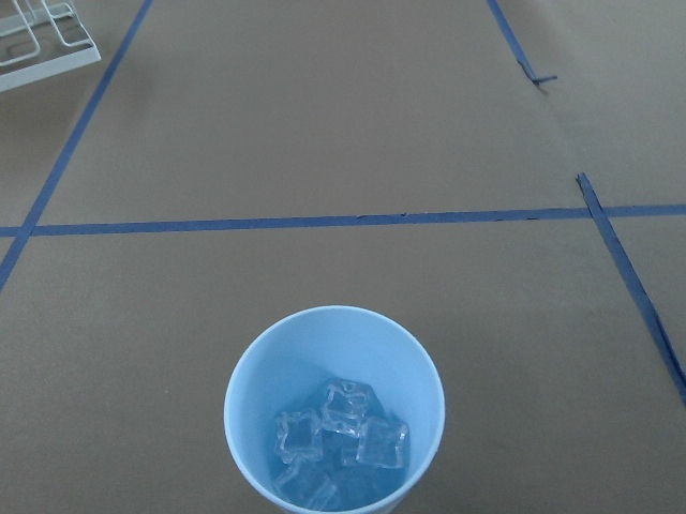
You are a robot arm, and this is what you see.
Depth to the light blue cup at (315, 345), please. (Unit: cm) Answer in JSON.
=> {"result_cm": 21.1}
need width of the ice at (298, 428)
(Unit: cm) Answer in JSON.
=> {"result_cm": 2.0}
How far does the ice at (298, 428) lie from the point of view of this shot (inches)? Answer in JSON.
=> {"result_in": 8.6}
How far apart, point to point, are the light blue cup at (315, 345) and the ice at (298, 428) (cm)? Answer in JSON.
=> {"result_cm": 4.0}
